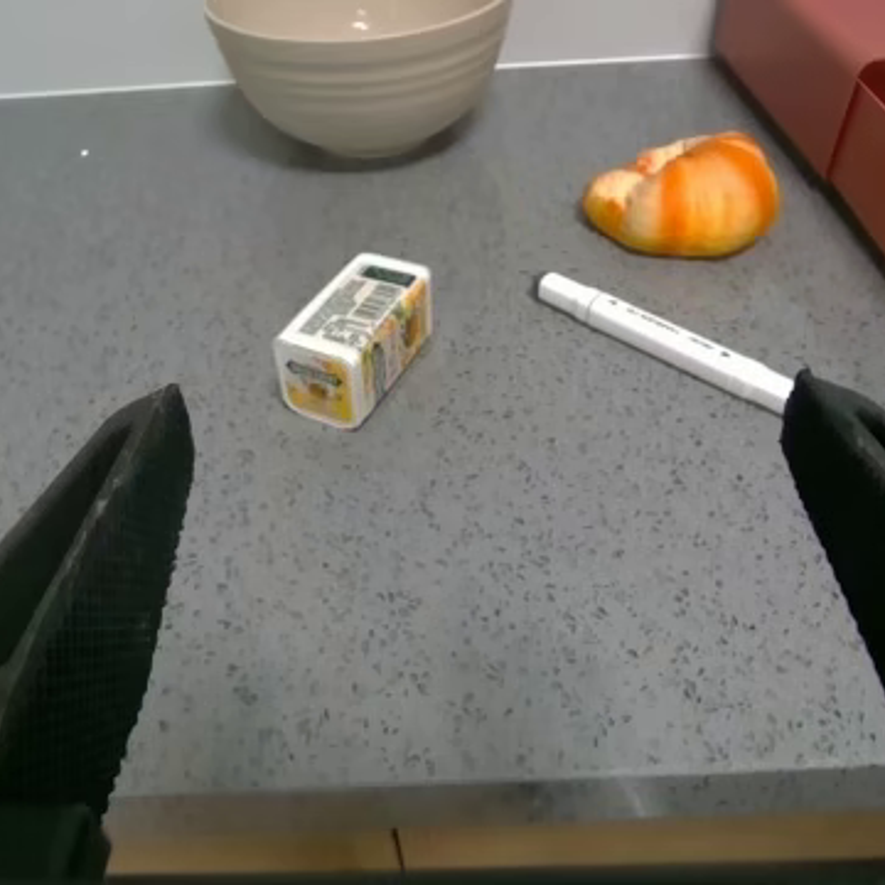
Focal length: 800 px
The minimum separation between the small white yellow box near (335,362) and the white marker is 6 centimetres.
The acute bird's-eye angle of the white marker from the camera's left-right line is 41 deg.
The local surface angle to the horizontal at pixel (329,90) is 76 deg.
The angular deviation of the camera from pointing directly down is 44 deg.
